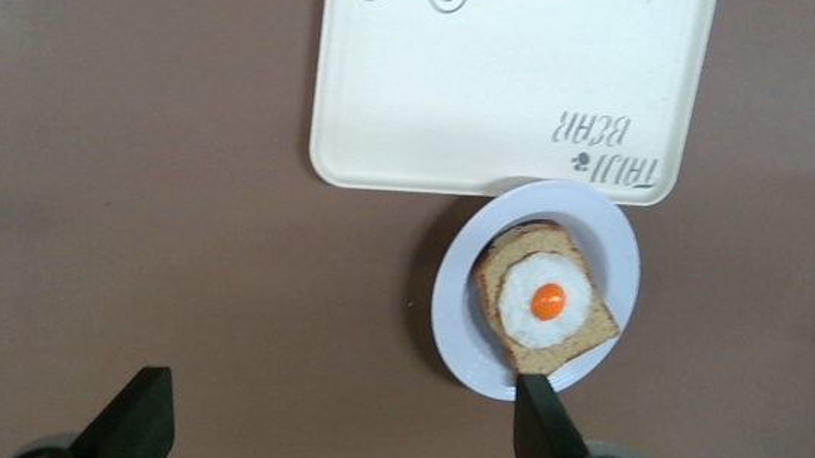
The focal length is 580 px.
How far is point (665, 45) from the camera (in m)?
0.567
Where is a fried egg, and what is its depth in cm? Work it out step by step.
Location: (545, 296)
Endpoints: (545, 253), (545, 346)
Span in pixels = 346 − 253 = 93 px
Physical span ≈ 8.9 cm
Depth = focal length × physical span ÷ span in pixels = 580 × 8.9 ÷ 93 = 55.5 cm
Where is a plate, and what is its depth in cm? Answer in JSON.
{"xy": [469, 346], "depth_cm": 54.3}
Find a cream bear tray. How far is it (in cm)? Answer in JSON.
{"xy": [515, 33], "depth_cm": 51.7}
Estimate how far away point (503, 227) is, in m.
0.540
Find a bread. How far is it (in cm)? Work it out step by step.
Location: (542, 236)
Endpoints: (488, 322), (589, 272)
Span in pixels = √((589 − 488)² + (322 − 272)²) = 113 px
Physical span ≈ 10.8 cm
Depth = focal length × physical span ÷ span in pixels = 580 × 10.8 ÷ 113 = 55.4 cm
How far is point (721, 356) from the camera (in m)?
0.682
